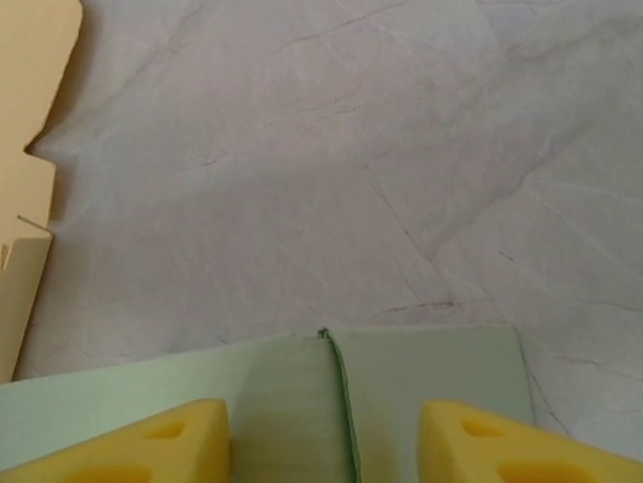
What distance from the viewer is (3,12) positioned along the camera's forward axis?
1.244ft

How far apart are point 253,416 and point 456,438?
0.106 feet

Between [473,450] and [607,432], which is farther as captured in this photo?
[607,432]

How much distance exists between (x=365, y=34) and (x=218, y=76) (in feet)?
0.25

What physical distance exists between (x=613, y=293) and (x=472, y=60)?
87 mm

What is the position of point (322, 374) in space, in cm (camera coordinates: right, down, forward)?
(0.0, 2.0, 8.9)

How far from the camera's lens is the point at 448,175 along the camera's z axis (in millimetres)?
190

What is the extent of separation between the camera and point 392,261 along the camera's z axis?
0.649ft

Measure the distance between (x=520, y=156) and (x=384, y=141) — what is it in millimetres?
49

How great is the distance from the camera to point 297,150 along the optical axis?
0.23m

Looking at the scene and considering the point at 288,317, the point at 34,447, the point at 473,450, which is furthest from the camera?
the point at 288,317

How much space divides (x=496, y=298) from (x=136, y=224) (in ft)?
0.58

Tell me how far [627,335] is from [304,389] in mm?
109

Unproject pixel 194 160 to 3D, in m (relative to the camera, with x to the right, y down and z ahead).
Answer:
(-0.058, -0.037, 0.259)

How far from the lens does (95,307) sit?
28.5 cm

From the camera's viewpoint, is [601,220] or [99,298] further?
[99,298]

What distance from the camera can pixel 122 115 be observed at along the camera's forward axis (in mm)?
293

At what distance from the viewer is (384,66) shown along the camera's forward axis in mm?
209

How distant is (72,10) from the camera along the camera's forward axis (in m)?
0.33

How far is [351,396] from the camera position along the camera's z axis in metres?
0.09

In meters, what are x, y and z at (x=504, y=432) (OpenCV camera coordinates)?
(0.025, 0.026, 0.078)

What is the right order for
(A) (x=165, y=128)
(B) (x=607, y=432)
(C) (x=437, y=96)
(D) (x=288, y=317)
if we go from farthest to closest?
1. (A) (x=165, y=128)
2. (D) (x=288, y=317)
3. (C) (x=437, y=96)
4. (B) (x=607, y=432)

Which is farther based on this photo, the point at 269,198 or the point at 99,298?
the point at 99,298
